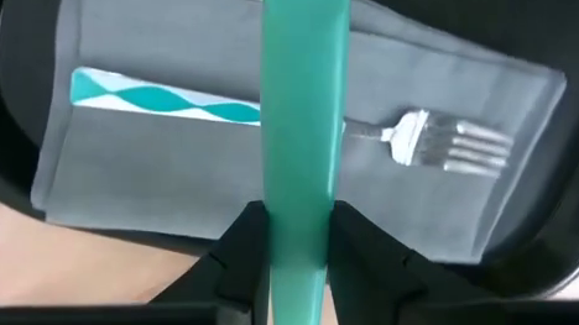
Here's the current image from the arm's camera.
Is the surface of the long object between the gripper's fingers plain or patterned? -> Plain
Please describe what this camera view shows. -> Dark gripper fingers hold a long, smooth teal object upright in the middle of the view. Behind it, a fork with a teal-and-white patterned handle lies on a grey cloth in a black tray or shallow dish. A pale surface shows at the bottom of the view.
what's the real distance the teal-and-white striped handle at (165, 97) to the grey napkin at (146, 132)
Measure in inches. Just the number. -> 0.8
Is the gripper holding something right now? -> Yes, the gripper is holding a long object between its fingers.
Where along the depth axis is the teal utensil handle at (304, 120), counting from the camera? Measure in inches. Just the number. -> 3.2
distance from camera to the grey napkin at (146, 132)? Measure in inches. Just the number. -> 7.8
